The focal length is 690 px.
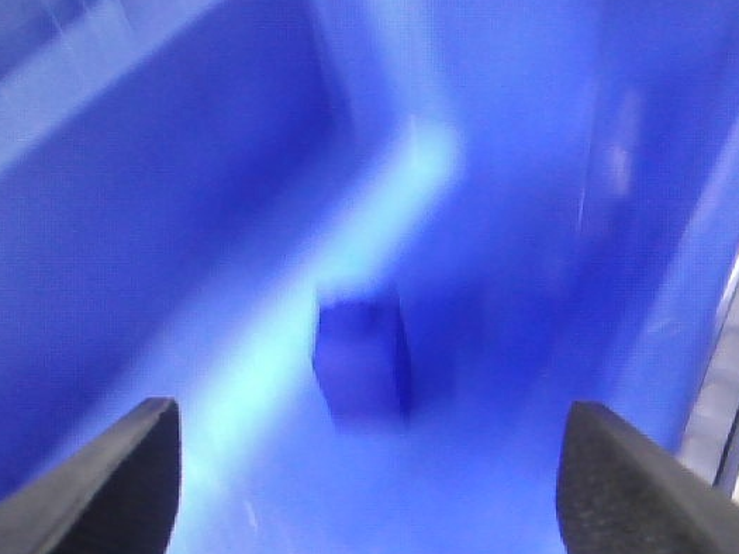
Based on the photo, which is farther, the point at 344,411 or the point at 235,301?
the point at 235,301

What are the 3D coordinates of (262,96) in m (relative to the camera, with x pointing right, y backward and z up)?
(-0.076, -0.498, 0.129)

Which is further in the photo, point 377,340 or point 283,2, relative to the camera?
point 283,2

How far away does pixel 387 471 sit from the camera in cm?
38.5

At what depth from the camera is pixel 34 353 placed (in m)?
0.408

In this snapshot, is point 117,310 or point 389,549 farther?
point 117,310

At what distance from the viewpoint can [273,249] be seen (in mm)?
515

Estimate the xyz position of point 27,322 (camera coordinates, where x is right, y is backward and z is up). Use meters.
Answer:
(-0.192, -0.397, -0.026)

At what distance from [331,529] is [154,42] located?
0.965 ft

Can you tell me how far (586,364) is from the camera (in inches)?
16.13

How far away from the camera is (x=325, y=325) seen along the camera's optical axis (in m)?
0.364

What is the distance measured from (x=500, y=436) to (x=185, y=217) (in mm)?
251

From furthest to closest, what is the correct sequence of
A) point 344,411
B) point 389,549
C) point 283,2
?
point 283,2
point 344,411
point 389,549

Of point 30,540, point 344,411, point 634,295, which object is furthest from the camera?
point 634,295

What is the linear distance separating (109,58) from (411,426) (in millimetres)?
272

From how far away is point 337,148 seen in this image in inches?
22.72

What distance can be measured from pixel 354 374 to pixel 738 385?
18.5 cm

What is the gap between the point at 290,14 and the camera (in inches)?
19.53

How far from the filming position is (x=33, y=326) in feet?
1.317

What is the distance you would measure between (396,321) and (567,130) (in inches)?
7.69

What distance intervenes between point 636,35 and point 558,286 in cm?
15.6

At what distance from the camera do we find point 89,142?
1.297 feet

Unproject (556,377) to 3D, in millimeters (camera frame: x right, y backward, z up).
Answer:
(110, -407, -59)
